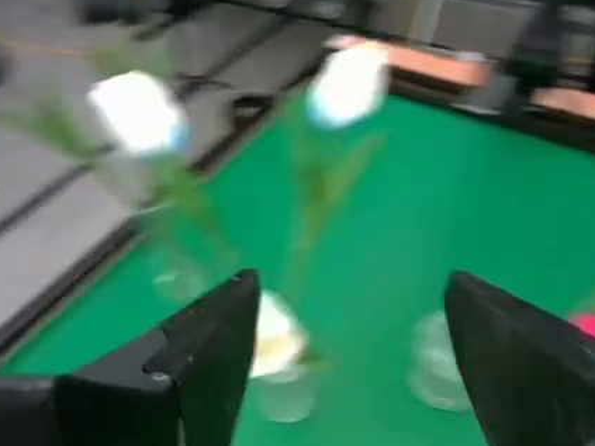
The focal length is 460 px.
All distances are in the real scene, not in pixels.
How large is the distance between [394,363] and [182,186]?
1.043 feet

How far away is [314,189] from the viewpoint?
0.282 meters

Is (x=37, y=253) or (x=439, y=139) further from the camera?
(x=37, y=253)

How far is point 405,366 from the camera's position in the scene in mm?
466

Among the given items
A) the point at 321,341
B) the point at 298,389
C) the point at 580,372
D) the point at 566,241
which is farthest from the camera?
the point at 566,241

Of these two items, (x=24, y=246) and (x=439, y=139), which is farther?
(x=24, y=246)

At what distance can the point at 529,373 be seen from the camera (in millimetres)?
73

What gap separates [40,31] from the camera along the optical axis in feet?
9.929

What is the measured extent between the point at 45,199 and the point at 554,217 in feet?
6.392

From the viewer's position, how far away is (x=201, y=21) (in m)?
3.011

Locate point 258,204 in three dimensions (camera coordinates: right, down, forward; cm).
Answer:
(-5.4, -2.5, 63.0)

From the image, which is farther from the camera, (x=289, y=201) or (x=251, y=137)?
(x=251, y=137)

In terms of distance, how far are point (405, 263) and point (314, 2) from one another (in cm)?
282.9

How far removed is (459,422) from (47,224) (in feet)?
6.031

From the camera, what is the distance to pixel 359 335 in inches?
19.35

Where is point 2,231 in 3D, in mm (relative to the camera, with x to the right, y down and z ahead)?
(-1186, 34, 1826)

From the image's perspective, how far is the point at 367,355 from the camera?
0.476 meters

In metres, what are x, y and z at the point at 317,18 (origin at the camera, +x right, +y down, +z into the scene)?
(0.126, -1.311, 2.901)

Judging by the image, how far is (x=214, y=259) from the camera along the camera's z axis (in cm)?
56.5

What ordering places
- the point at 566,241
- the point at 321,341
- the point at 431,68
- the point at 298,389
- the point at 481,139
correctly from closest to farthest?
the point at 298,389 < the point at 321,341 < the point at 566,241 < the point at 481,139 < the point at 431,68

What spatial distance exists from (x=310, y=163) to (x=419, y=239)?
337 millimetres

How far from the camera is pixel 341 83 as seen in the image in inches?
9.73

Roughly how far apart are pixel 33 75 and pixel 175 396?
3134 mm
